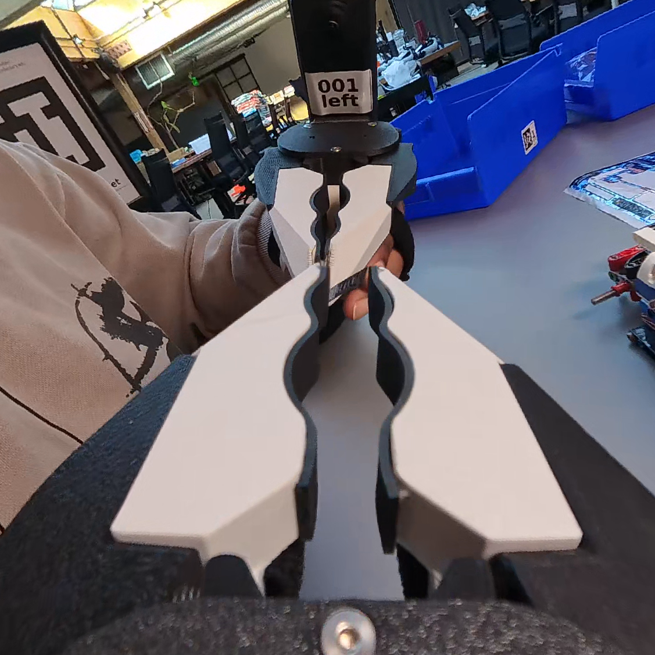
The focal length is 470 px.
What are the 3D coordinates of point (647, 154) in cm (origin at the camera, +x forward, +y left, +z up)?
(44.1, -31.7, 17.1)

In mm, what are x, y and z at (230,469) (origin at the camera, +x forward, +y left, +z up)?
(74, 15, -22)

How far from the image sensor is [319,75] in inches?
10.64

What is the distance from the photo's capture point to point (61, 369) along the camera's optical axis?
305 mm

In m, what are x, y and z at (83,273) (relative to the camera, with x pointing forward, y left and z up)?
(0.372, 0.187, 0.043)

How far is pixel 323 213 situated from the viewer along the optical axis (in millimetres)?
249

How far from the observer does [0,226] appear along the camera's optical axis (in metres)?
0.340

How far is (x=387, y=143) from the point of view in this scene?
10.33 inches

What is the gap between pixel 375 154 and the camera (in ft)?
0.859

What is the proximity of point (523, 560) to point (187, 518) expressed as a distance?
0.046 metres

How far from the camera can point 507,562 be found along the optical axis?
0.201 feet

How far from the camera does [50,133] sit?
750mm

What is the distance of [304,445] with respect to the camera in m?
0.077
